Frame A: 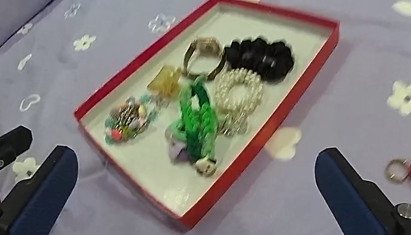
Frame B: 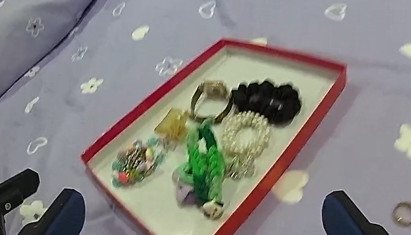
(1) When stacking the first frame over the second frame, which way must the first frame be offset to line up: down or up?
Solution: down
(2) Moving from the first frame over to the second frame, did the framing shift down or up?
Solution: up
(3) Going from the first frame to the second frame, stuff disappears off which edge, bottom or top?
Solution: bottom
